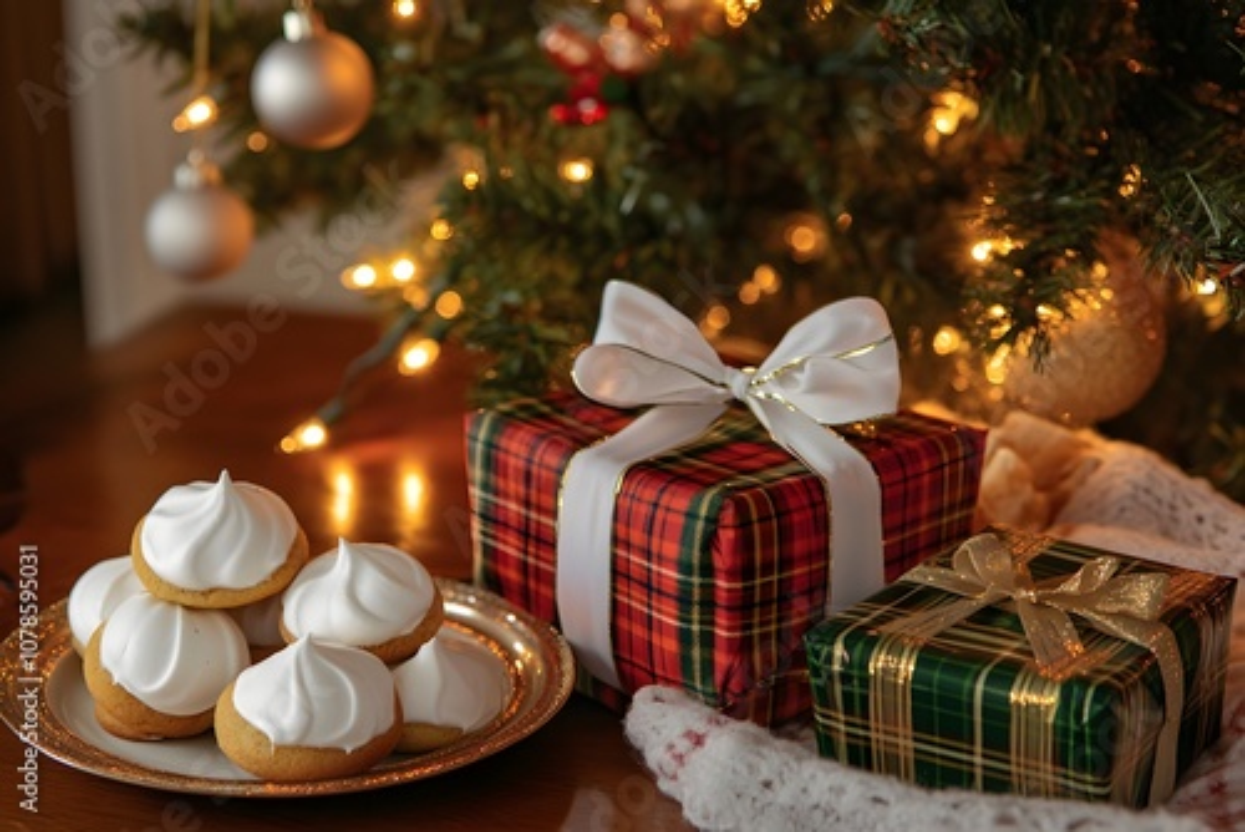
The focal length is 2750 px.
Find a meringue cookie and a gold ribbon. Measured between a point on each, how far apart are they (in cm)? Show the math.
Meringue cookie: at (310, 713), depth ≈ 88.2 cm
Gold ribbon: at (1054, 621), depth ≈ 89.6 cm
Offset in the image plane ≈ 24.3 cm
Depth offset = 89.6 - 88.2 = 1.4 cm
Total distance = √(offset in the image plane² + depth offset²) = √(24.3² + 1.4²) = 24.3 cm
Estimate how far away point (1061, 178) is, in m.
1.077
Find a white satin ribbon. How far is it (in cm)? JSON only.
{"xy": [690, 402], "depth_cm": 100.8}
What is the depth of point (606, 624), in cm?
97.9
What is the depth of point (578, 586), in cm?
98.6
